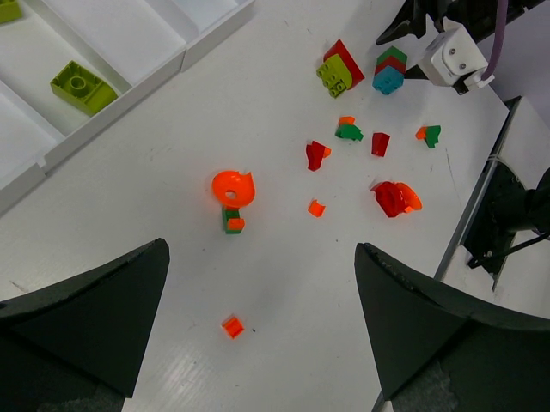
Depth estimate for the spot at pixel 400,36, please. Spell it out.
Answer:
forty-three centimetres
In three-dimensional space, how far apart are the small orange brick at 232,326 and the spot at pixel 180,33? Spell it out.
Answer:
thirty-three centimetres
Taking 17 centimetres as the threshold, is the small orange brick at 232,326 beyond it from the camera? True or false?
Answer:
true
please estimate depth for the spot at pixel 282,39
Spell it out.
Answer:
forty-five centimetres
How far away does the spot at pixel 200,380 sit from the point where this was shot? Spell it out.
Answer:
thirty-three centimetres
